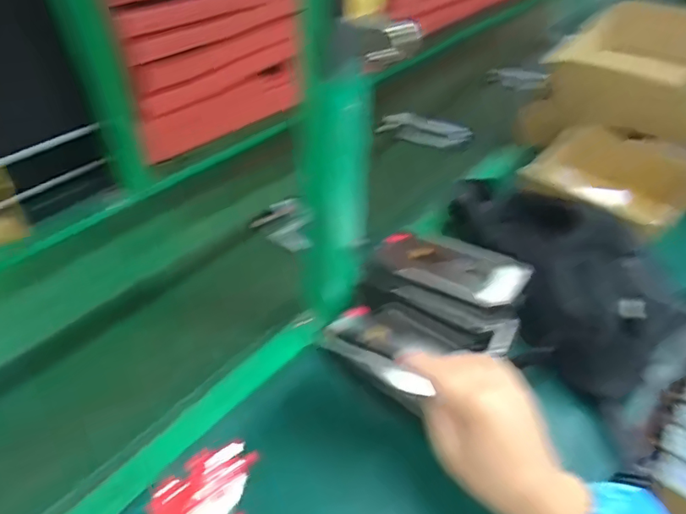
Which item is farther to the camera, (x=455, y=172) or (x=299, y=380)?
(x=455, y=172)

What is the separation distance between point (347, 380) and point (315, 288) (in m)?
0.112

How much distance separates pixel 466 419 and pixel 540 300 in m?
0.202

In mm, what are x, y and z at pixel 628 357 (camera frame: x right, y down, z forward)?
(284, 100, 518)

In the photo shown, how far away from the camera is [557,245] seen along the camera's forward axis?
587mm

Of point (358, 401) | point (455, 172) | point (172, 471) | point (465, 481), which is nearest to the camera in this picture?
point (465, 481)

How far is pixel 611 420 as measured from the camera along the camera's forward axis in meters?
0.517

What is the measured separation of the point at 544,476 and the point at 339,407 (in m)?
0.205

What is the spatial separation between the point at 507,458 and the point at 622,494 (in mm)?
90

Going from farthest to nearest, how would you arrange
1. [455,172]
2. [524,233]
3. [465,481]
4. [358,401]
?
[455,172] → [524,233] → [358,401] → [465,481]

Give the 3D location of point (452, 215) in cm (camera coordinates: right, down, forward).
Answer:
(15.0, -5.8, 71.5)

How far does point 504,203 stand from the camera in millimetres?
694

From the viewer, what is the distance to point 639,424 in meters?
0.959

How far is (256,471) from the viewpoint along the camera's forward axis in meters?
0.488

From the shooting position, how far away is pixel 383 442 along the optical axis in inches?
19.86

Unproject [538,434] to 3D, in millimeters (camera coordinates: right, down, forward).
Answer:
(152, 138, 405)

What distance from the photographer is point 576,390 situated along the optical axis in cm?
52.7

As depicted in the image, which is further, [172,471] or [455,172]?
[455,172]

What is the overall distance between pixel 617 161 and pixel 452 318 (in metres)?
1.273

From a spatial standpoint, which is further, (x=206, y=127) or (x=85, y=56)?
(x=206, y=127)

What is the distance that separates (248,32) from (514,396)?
1.938ft

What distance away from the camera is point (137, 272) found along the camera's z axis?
71.7 centimetres

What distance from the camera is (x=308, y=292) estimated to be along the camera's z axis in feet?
1.929
